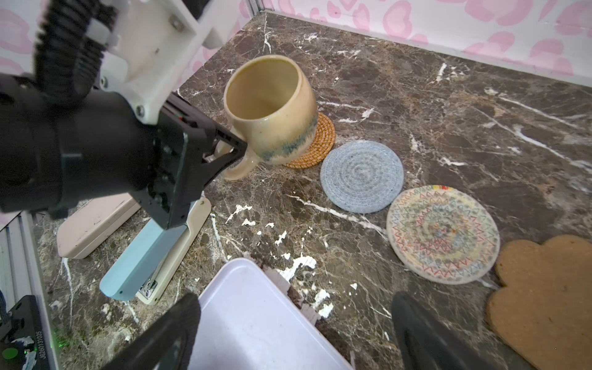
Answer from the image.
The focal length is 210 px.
**In the left-right direction, how far is the grey-blue coaster at [362, 176] from the fingers? Tell me briefly.**
Maybe 3.7 inches right.

**State the up/down offset of the tray at [256, 319] from the gripper's pointing line in the gripper frame. Tell me briefly.**
It's 6.1 inches down.

**Straight-line distance, gripper fingertips to the cream coaster at [444, 235]? Tell me briefly.**
The fingertips are 8.4 inches from the cream coaster at [444, 235].

